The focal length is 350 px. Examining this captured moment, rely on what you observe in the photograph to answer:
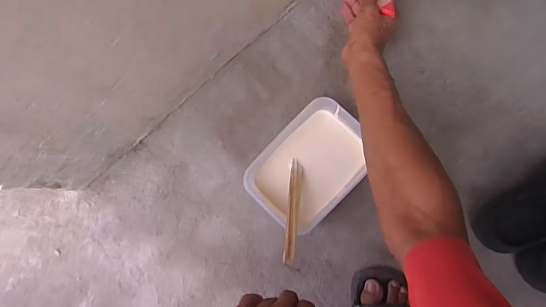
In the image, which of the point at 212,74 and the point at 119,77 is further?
the point at 212,74

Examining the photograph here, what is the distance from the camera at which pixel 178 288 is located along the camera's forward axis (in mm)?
637

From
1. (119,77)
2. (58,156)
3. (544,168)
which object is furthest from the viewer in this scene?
(544,168)

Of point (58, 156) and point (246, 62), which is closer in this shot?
point (58, 156)

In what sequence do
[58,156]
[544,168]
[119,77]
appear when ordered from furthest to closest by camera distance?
1. [544,168]
2. [58,156]
3. [119,77]

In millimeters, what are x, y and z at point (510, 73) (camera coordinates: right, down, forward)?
(396, -134, 585)

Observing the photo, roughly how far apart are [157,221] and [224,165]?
0.164 m

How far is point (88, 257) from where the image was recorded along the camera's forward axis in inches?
25.91

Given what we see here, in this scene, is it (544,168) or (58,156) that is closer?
(58,156)

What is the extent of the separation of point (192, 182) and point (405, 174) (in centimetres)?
40.0

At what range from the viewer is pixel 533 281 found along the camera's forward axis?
537 millimetres

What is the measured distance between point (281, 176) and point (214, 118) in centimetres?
16.9

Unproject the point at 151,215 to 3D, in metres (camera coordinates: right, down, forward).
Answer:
(-0.226, 0.115, 0.649)

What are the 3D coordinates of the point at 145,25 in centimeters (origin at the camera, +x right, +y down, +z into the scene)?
(-14.2, -14.4, 39.2)

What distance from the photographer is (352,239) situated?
1.982 ft

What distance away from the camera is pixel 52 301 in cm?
66.0

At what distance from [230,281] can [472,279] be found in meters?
0.440

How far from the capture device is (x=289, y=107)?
0.626 metres

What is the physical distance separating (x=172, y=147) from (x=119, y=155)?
94 millimetres

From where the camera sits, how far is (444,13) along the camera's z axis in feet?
2.009

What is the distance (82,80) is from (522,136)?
2.148 ft

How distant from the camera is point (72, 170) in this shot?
55.8cm

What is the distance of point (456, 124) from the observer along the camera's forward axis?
58.8cm
